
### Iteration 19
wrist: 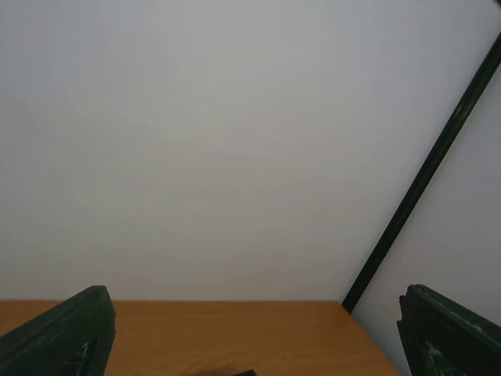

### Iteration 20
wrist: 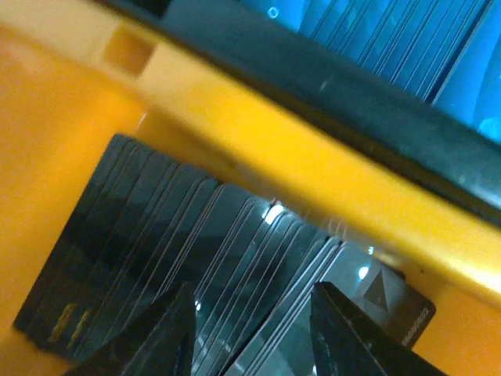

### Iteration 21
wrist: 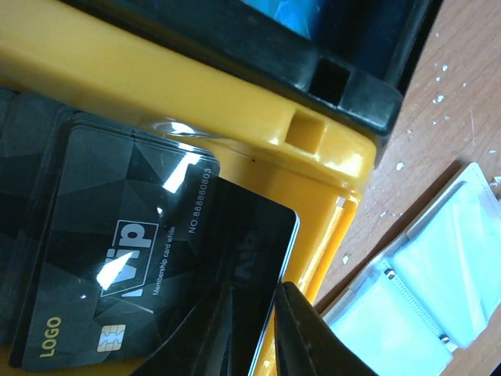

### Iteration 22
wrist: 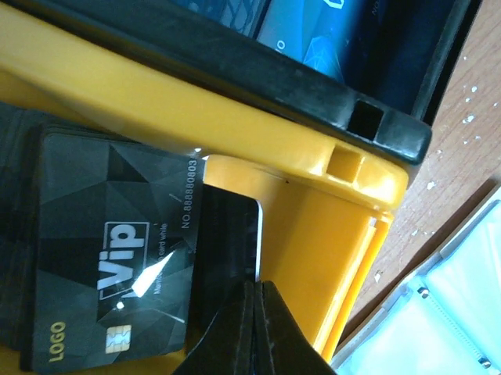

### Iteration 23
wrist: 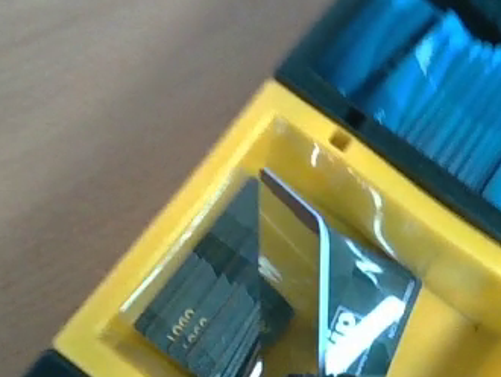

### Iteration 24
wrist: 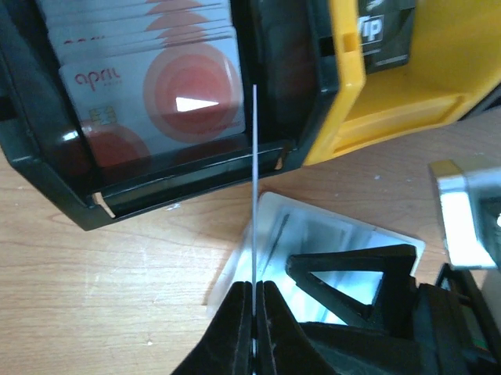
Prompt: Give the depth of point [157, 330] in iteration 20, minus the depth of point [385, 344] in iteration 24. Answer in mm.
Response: -46mm

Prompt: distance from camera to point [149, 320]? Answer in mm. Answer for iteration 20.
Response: 69mm

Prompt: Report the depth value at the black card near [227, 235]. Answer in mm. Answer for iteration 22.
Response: 106mm

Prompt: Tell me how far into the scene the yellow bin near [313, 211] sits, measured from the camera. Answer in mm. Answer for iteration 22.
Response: 126mm

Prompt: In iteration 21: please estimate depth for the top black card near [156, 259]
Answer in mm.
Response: 108mm

